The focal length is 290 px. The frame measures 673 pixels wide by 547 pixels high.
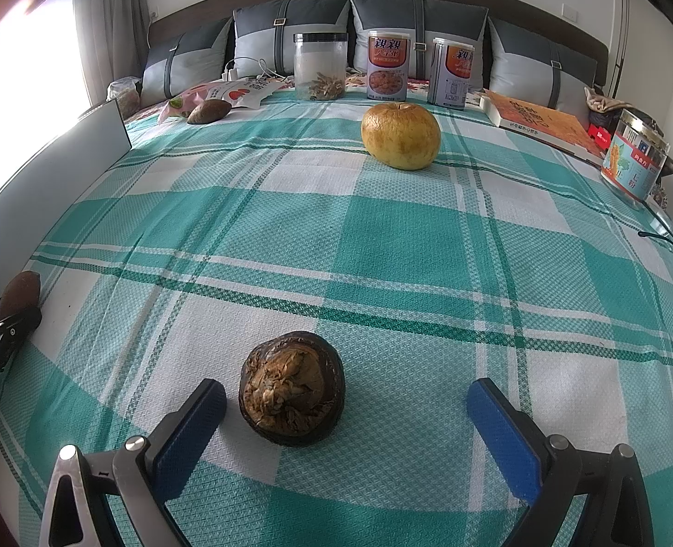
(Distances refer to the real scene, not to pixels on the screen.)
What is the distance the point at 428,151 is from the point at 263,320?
6.78 inches

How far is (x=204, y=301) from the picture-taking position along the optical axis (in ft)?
0.448

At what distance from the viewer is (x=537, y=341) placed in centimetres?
11.4

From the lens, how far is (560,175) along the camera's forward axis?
240 mm

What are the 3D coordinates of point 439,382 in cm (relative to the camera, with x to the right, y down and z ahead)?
(4.3, 4.4, 10.6)

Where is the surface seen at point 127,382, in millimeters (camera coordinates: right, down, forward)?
(-105, 51, 105)

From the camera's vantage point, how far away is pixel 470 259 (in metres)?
0.151

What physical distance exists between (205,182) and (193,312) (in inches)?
5.48

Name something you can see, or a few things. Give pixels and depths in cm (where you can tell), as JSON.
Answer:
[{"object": "yellow round fruit", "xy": [400, 136], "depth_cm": 19.1}, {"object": "tin", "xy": [634, 160]}, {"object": "clear jar", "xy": [320, 65]}, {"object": "orange book", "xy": [544, 120], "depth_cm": 32.7}]

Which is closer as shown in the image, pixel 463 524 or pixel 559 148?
pixel 463 524

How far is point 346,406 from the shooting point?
102 mm

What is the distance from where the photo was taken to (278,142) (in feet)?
0.878

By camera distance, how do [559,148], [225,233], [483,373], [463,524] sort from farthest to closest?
[559,148] → [225,233] → [483,373] → [463,524]

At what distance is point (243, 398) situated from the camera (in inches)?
3.47

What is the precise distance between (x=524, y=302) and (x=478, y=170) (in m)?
0.146

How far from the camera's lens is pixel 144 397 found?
3.98 inches

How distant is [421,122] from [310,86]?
11.39 inches
